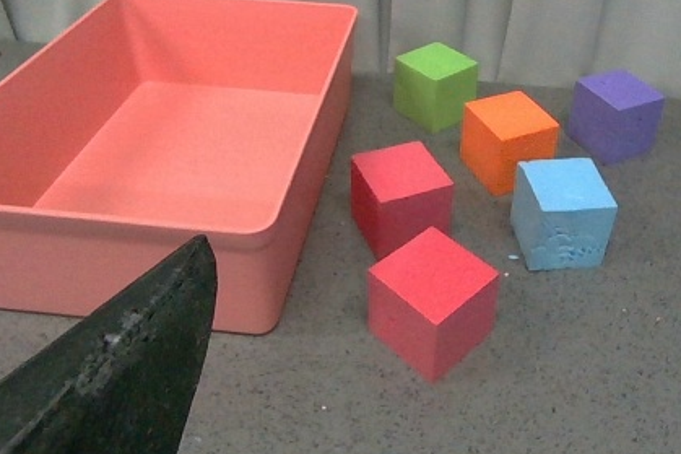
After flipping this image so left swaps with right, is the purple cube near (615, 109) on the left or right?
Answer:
left
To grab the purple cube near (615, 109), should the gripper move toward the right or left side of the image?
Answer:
right
